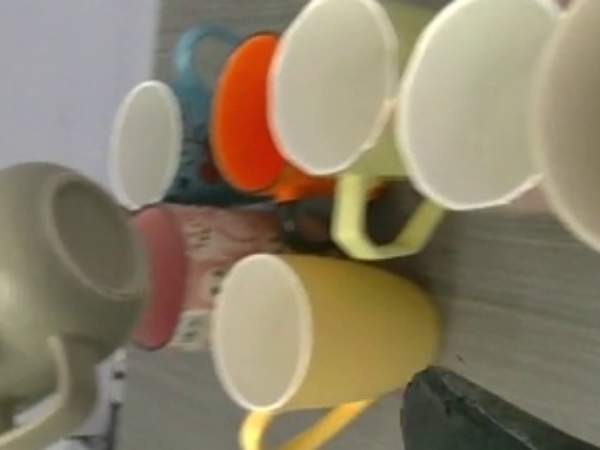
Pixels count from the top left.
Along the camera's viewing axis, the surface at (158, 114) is 22.0 inches out.
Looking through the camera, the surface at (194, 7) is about 28.4 inches away.
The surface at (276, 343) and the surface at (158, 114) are 6.6 inches apart.
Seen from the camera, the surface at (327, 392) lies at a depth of 17.9 inches.
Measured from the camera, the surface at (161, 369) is 29.0 inches away.
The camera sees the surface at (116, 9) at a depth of 32.7 inches.
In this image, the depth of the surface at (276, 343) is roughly 19.0 inches.
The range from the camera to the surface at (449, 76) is 14.8 inches.
